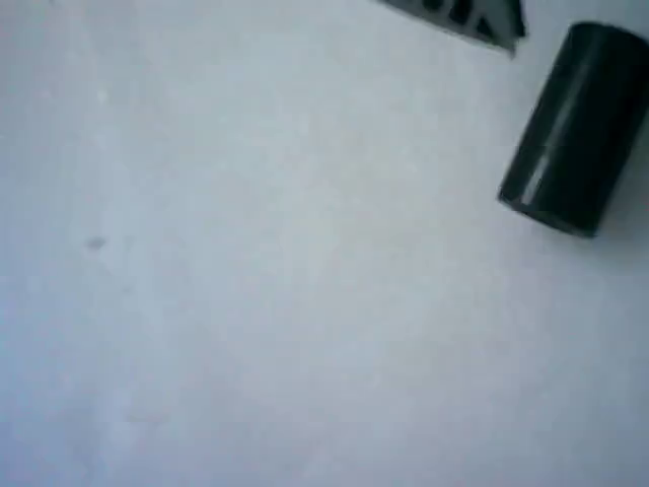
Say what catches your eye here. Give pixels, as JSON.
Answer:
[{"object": "black sleeve", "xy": [572, 127]}]

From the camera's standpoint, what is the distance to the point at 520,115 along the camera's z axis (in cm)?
18.4

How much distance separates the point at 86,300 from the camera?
9.77 inches

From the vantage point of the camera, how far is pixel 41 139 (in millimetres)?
219

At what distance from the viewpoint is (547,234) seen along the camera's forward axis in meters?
0.195

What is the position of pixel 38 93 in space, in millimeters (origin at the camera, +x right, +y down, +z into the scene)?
(-129, -65, 212)

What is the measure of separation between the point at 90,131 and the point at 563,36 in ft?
0.666

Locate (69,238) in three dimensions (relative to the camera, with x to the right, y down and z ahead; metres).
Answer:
(-0.127, 0.001, 0.236)

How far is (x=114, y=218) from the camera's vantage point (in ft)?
0.752

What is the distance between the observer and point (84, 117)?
0.213 m

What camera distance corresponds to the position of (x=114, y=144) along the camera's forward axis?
0.216 m

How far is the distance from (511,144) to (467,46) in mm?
43

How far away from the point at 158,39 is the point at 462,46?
0.125 meters

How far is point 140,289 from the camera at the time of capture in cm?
24.1
